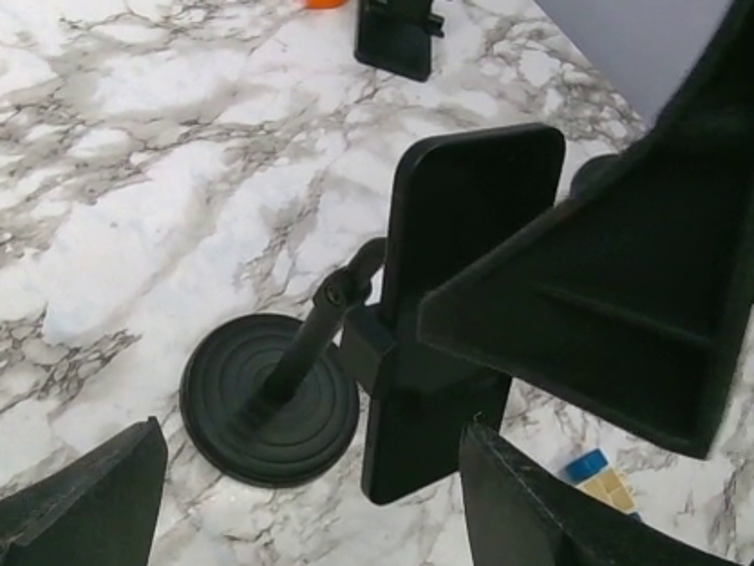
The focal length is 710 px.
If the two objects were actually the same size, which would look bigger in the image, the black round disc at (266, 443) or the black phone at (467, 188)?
the black phone

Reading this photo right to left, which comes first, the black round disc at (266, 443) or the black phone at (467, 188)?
the black phone

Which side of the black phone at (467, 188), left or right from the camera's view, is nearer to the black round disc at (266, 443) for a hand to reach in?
left

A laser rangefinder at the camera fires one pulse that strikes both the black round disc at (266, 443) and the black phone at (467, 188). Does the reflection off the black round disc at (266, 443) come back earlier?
no

